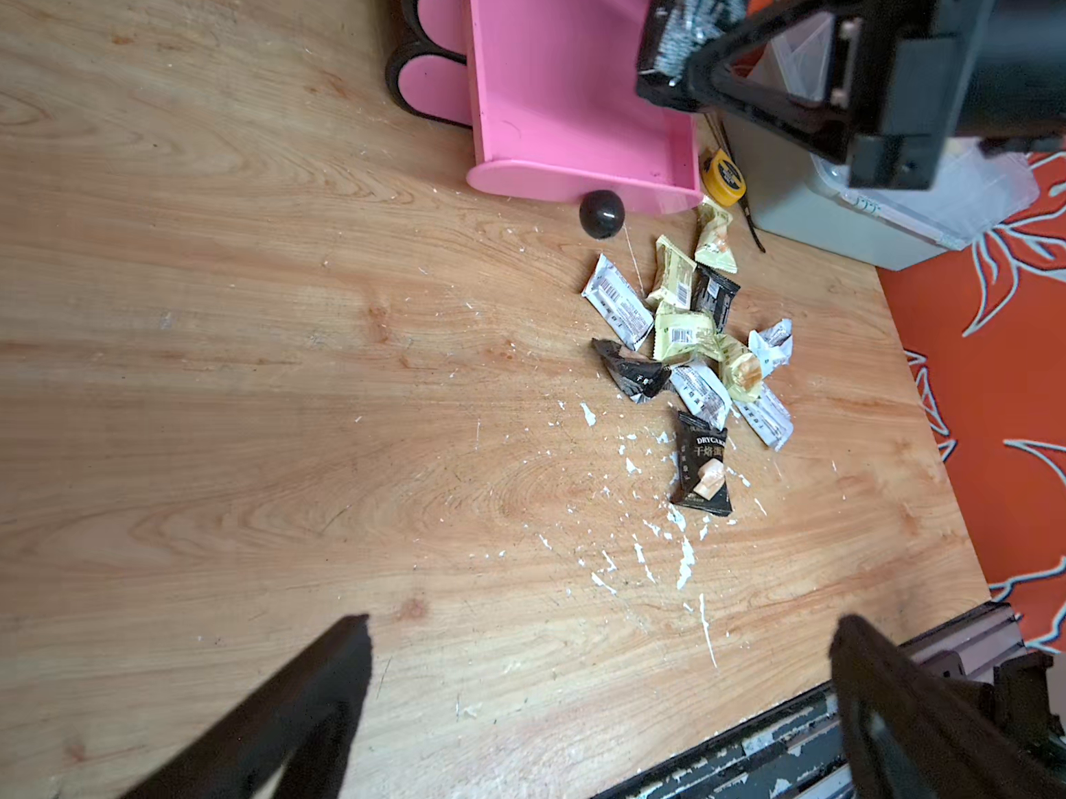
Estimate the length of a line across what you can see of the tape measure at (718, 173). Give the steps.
True span ≈ 5.9 cm
Edges: (708, 159), (737, 201)
Apparent span = √((737 − 708)² + (201 − 159)²) = 51 px
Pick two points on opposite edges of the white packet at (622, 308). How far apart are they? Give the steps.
True span ≈ 6.9 cm
Edges: (593, 274), (646, 336)
Apparent span = √((646 − 593)² + (336 − 274)²) = 82 px
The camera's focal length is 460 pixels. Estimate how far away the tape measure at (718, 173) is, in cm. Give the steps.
Distance from the camera = focal length × true span ÷ apparent span = 460 × 5.9 ÷ 51 = 53.2 cm
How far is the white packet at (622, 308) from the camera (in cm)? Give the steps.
Distance from the camera = focal length × true span ÷ apparent span = 460 × 6.9 ÷ 82 = 38.7 cm
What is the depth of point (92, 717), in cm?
18.6
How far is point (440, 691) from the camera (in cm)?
25.3
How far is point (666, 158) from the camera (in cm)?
36.2
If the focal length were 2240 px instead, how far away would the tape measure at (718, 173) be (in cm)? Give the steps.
Distance from the camera = focal length × true span ÷ apparent span = 2240 × 5.9 ÷ 51 = 259.1 cm
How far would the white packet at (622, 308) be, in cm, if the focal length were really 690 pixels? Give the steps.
Distance from the camera = focal length × true span ÷ apparent span = 690 × 6.9 ÷ 82 = 58.1 cm
